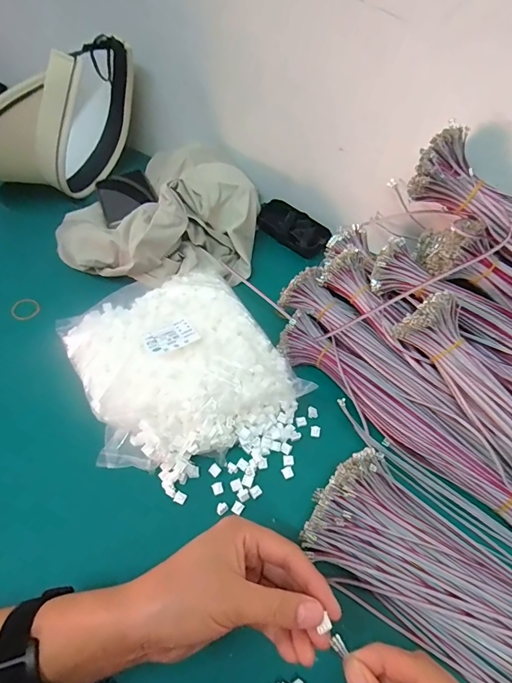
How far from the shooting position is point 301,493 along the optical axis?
38.0 centimetres

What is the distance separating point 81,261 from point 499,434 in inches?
18.46

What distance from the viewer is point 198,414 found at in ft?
1.24

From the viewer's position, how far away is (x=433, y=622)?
1.037 feet

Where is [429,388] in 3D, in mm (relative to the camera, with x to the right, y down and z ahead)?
(164, 44, 392)

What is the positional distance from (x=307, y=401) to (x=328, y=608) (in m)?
0.20

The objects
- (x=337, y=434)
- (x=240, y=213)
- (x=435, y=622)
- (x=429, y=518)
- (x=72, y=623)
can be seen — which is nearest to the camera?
(x=72, y=623)

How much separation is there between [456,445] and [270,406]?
0.571 feet

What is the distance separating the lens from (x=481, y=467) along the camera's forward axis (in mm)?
364

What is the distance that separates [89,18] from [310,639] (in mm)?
1266

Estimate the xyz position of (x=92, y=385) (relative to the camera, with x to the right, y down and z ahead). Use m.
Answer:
(-0.159, 0.043, 0.402)

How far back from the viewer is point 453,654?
1.010ft

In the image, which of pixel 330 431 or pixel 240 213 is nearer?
pixel 330 431

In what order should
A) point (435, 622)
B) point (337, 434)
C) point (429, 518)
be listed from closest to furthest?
1. point (435, 622)
2. point (429, 518)
3. point (337, 434)

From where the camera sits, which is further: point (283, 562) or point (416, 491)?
point (416, 491)

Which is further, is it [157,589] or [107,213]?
[107,213]

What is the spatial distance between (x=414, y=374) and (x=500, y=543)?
0.16 metres

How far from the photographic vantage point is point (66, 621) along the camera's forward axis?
0.837 feet

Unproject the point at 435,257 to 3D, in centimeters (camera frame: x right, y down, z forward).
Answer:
(17.3, -8.1, 39.9)

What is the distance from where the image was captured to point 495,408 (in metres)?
0.35

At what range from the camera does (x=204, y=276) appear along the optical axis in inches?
18.74

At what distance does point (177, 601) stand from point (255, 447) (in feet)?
0.54

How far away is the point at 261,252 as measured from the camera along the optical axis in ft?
1.95
